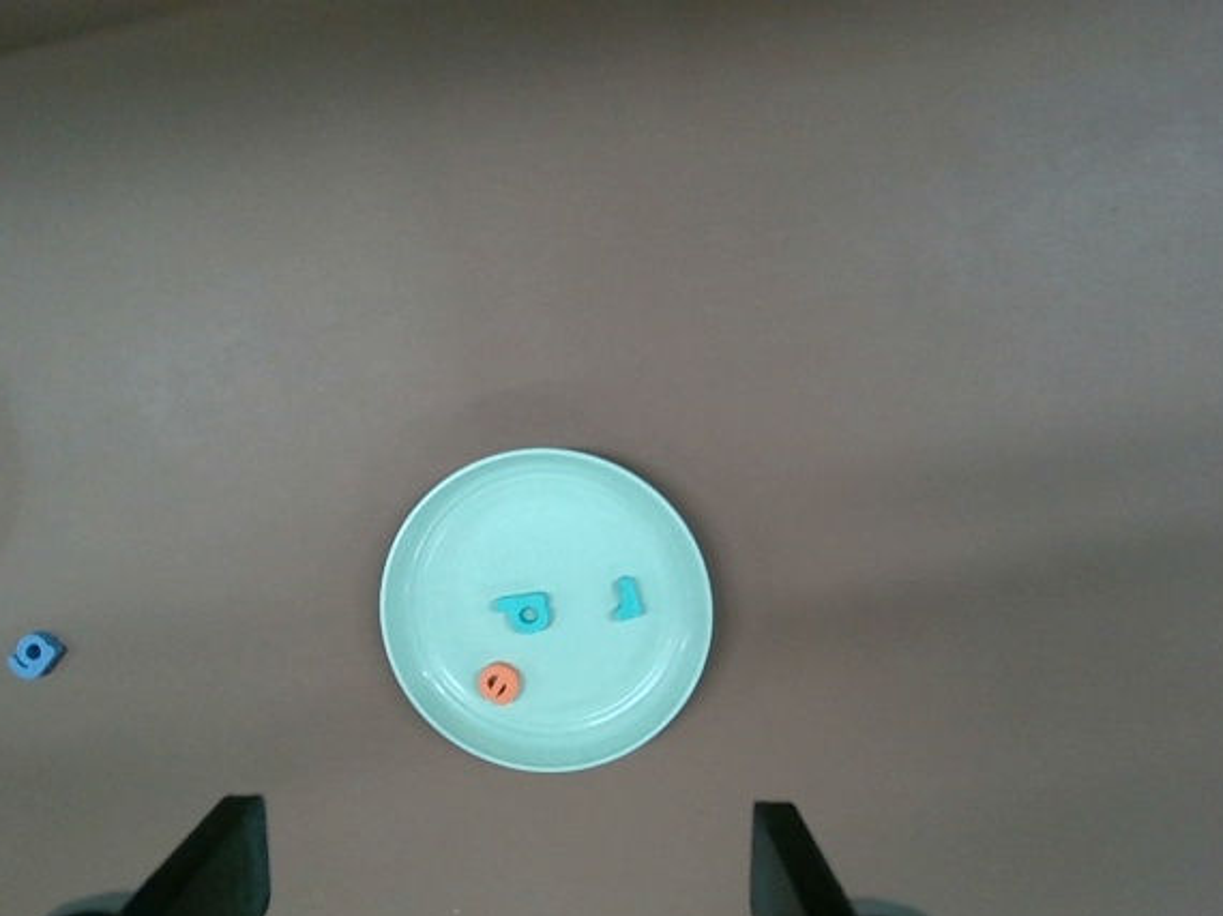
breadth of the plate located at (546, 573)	7.8in
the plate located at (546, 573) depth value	20.2in
